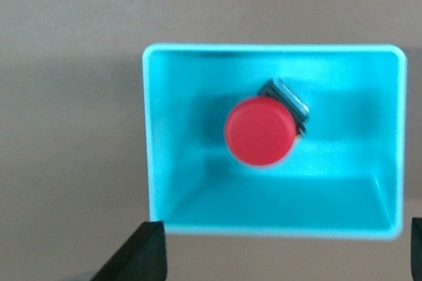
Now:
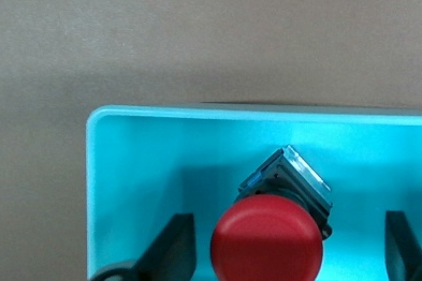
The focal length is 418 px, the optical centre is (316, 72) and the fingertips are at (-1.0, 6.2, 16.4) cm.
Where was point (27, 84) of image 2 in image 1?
[86, 39]
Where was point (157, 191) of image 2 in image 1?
[186, 108]
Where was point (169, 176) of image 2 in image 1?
[194, 99]
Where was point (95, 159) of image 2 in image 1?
[148, 79]
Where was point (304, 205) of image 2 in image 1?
[285, 108]
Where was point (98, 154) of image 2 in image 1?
[150, 77]
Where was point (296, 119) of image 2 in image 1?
[279, 50]
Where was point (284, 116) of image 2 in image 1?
[268, 46]
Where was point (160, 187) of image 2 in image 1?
[188, 105]
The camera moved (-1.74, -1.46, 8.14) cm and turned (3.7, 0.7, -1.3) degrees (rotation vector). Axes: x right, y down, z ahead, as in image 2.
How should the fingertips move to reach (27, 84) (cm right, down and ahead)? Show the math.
In image 1: (86, 39)
Lens distortion: small
With the camera's turn undone = (86, 39) rotated by (-3.7, -0.7, 1.3) degrees = (81, 61)
Disparity in x = 81 - 27 = 54 px
Pixels from centre = 81 - 316 = -235 px
Depth = (focal length * move right - pixels from centre * move ahead) / disparity = (418 * (-1.74) - (-235) * 8.14) / 54 = (-727.32 - (-1912.9)) / 54 = 1185.58 / 54 = 22.0 cm
Right of the camera ≈ -15.5 cm
Down from the camera ≈ 0.6 cm
Offset = (right, down, depth) - fingertips = (-15.5, 0.6, 22.0) - (-1.0, 6.2, 16.4) = (-14.5, -5.6, 5.6) cm
Between the fingers? no
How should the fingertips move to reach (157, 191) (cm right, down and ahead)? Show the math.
In image 1: (186, 108)
Lens distortion: small
With the camera's turn undone = (186, 108) rotated by (-3.7, -0.7, 1.3) degrees = (178, 133)
Disparity in y = 133 - 191 = -58 px
Pixels from centre = 133 - 72 = 61 px
Depth = (focal length * move down - pixels from centre * move ahead) / disparity = (418 * (-1.46) - 61 * 8.14) / (-58) = (-610.28 - 496.54) / (-58) = -1106.82 / (-58) = 19.1 cm
Right of the camera = (x - centre x) * depth / focal length = (157 - 316) * 19.1 / 418 = -7.3 cm
Down from the camera = (y - centre y) * depth / focal length = (191 - 72) * 19.1 / 418 = 5.4 cm
Offset = (right, down, depth) - fingertips = (-7.3, 5.4, 19.1) - (-1.0, 6.2, 16.4) = (-6.3, -0.8, 2.7) cm
Between the fingers? no
